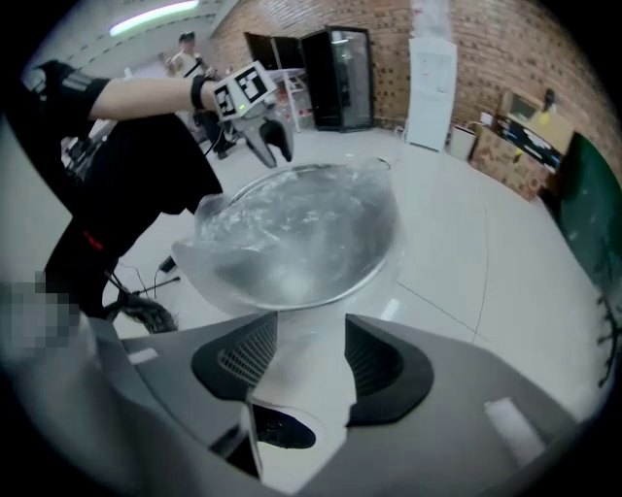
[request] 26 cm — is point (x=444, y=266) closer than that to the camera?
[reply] No.
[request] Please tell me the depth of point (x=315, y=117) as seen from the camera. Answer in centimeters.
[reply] Roughly 140.5 cm.
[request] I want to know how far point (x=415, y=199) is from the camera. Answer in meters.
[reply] Roughly 0.575 m.
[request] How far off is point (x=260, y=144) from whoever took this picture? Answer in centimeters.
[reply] Roughly 24.1 cm.
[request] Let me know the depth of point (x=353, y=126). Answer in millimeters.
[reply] Roughly 1287 mm.
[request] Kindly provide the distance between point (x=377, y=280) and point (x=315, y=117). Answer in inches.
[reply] Roughly 74.1 in.
